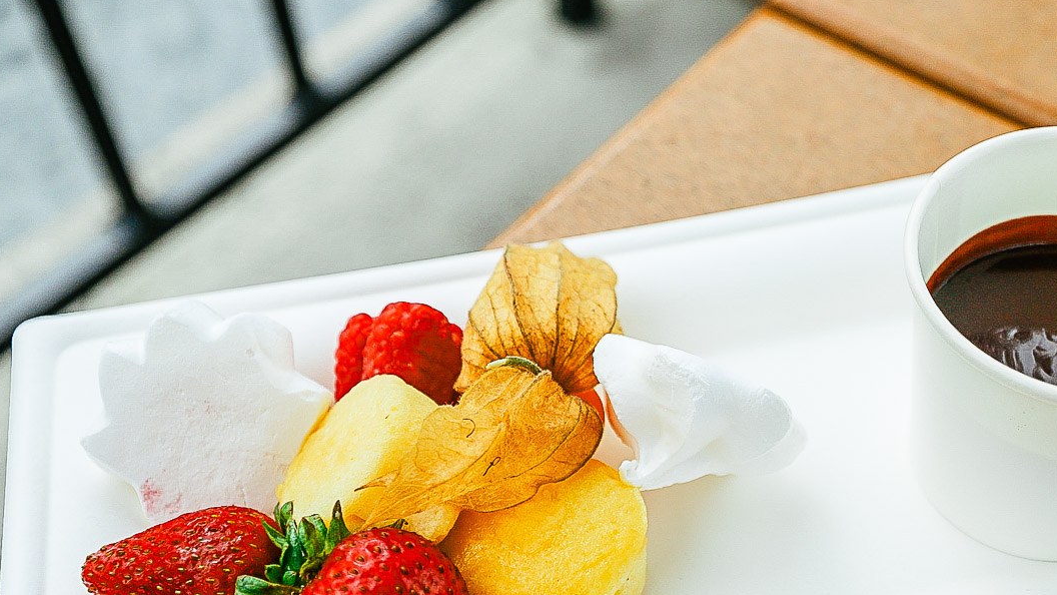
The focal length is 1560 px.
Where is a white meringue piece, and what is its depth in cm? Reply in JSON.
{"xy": [205, 411], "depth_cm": 28.7}
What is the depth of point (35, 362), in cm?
31.1
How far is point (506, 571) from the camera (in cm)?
27.6
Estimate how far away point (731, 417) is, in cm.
28.7
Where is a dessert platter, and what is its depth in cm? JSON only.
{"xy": [551, 548], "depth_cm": 27.8}
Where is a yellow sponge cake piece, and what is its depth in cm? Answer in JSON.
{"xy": [555, 564], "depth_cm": 27.6}
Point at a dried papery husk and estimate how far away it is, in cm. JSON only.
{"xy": [493, 445], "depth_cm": 27.2}
